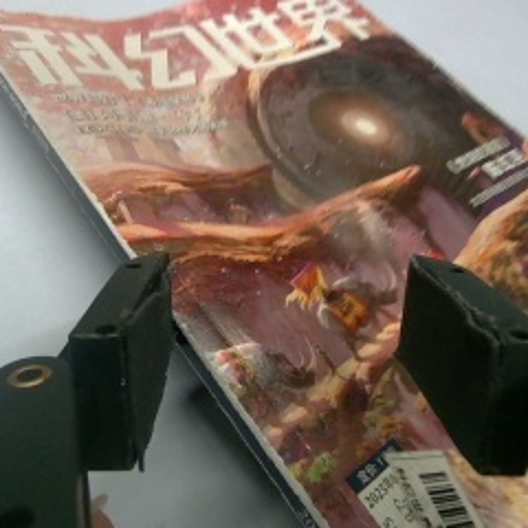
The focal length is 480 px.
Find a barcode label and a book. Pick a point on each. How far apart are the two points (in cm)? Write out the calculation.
Barcode label: pixel (412, 496), depth ≈ 9.5 cm
Book: pixel (269, 148), depth ≈ 17.4 cm
Gap in the image plane ≈ 9.2 cm
Depth gap = 17.4 - 9.5 = 7.9 cm
Distance = √(gap in the image plane² + depth gap²) = √(9.2² + 7.9²) = 12.1 cm
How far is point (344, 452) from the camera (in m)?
0.09
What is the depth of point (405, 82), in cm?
21.6
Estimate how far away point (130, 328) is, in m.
0.07
